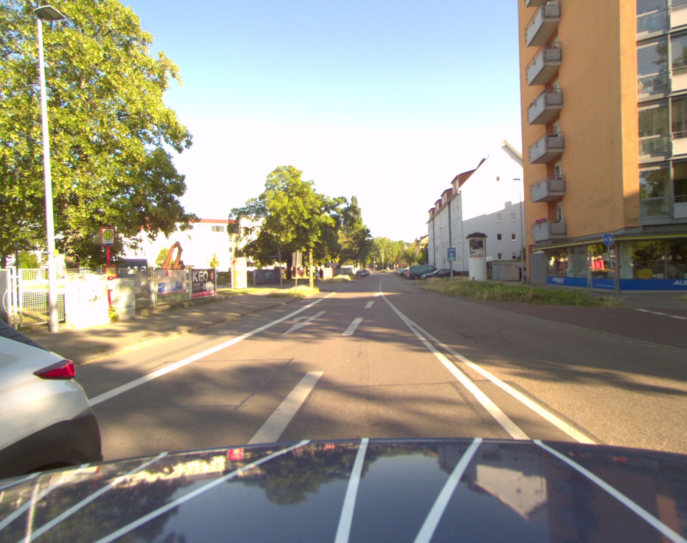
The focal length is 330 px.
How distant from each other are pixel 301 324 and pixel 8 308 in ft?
24.0

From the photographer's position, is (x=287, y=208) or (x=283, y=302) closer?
(x=283, y=302)

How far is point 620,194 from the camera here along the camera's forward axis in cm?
1496

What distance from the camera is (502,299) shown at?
14.6 meters

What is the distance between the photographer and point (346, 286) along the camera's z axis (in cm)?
3305

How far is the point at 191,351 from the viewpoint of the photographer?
794cm

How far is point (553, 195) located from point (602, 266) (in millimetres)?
6634

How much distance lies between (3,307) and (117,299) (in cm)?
294

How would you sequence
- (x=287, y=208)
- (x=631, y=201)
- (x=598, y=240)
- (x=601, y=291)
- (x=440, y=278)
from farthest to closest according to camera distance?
1. (x=440, y=278)
2. (x=287, y=208)
3. (x=601, y=291)
4. (x=598, y=240)
5. (x=631, y=201)

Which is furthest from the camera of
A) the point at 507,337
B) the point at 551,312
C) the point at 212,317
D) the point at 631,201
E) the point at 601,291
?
the point at 601,291

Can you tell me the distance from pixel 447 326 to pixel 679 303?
10.3 meters

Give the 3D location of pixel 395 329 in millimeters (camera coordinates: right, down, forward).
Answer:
(1482, 1642, 9341)

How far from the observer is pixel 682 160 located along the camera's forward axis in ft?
44.3

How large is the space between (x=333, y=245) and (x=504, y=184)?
25594 millimetres

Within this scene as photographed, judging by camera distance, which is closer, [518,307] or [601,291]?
[518,307]

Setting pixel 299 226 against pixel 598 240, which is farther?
pixel 299 226

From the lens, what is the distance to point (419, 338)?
7873 millimetres

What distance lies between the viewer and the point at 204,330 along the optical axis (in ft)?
35.5

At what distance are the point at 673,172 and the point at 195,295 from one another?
2345cm

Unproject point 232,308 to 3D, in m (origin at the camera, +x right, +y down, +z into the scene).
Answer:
(-5.17, 1.75, 16.14)

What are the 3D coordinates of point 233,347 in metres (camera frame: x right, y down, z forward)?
(-2.60, 1.82, 8.18)

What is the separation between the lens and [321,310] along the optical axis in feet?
48.6

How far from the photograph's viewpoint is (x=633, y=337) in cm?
751
